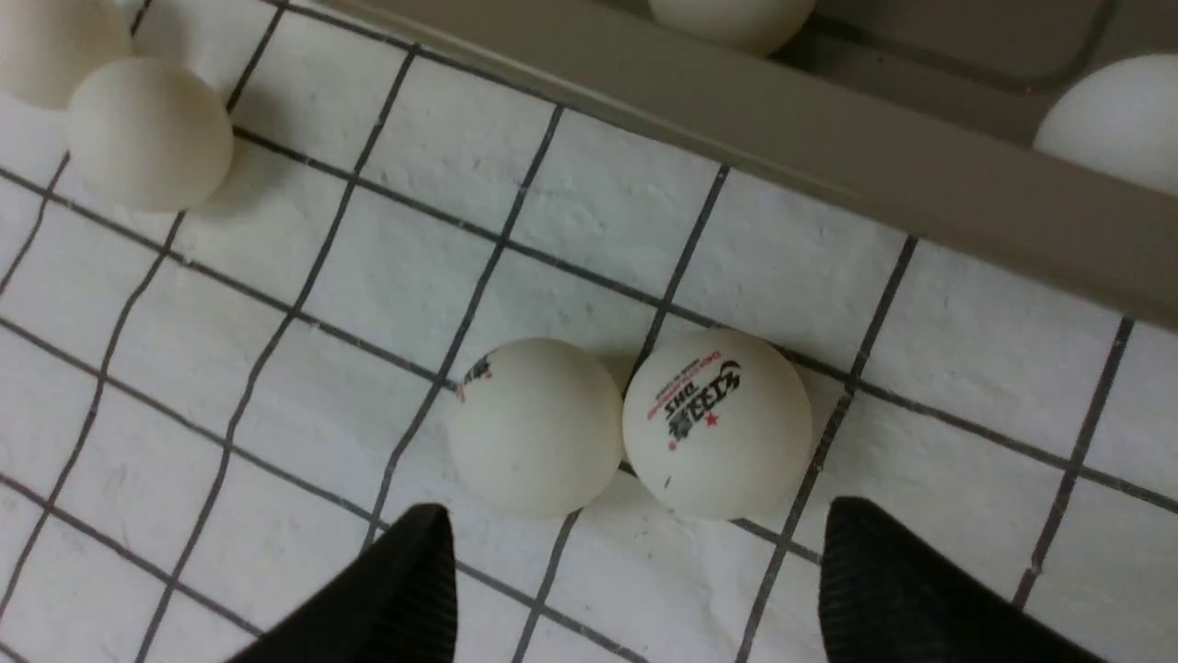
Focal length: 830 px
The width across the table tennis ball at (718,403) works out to 3.9 cm.
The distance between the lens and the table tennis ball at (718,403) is 16.4 cm.
